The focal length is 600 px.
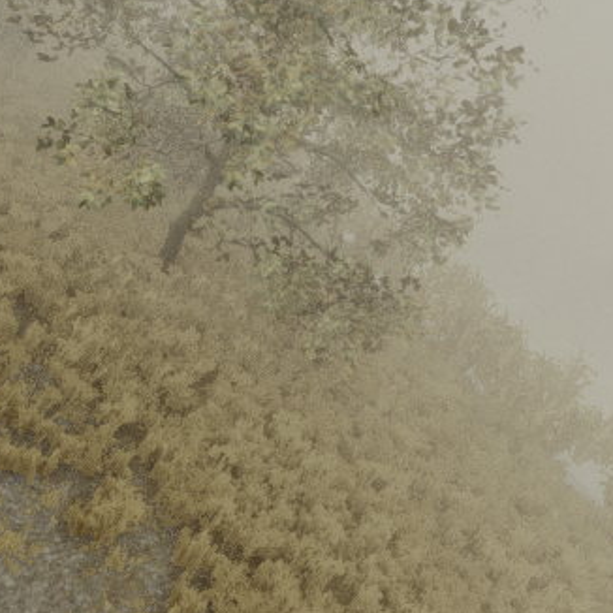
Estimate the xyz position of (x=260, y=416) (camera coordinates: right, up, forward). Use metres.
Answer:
(-0.70, -1.84, 11.23)

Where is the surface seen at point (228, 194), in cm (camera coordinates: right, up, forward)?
(-228, 353, 1869)

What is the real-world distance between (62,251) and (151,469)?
15.8 ft

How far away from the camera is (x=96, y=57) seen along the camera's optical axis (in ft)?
84.4

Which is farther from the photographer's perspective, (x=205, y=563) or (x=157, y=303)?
(x=157, y=303)

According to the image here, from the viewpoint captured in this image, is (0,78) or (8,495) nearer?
(8,495)

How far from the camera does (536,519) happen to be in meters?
11.3

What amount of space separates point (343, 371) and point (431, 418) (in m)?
2.29

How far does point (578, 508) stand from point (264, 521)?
7145mm

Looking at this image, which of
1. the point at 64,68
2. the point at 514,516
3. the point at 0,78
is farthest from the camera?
the point at 64,68

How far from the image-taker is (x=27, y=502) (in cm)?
811

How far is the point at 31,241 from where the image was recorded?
39.1 ft

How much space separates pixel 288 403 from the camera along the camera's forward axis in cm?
1185

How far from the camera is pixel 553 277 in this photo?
106 feet

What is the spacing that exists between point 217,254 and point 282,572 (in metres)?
8.90

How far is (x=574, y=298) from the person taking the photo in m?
30.5

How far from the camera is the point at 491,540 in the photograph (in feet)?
35.3

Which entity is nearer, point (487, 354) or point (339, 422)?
point (339, 422)

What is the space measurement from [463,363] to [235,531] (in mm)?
8671

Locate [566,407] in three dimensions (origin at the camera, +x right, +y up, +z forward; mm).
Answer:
(6687, -2518, 15055)

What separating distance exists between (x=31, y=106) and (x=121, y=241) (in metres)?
7.25

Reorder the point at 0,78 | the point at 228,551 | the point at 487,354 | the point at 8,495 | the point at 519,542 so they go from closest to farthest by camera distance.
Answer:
1. the point at 8,495
2. the point at 228,551
3. the point at 519,542
4. the point at 487,354
5. the point at 0,78
